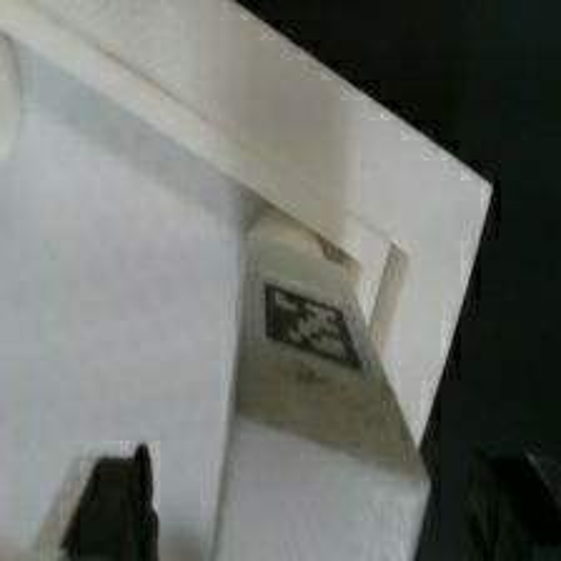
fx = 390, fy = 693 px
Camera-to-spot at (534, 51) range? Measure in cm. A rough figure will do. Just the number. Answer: 14
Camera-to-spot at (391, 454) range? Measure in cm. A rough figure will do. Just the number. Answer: 6
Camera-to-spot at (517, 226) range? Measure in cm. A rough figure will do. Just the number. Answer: 15
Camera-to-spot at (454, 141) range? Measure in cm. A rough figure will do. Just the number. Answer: 15
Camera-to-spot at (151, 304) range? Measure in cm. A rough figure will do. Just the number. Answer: 15
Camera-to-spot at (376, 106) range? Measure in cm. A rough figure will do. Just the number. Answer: 12
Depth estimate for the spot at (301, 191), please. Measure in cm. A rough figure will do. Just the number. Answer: 12
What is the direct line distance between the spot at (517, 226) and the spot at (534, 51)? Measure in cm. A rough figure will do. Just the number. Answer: 4
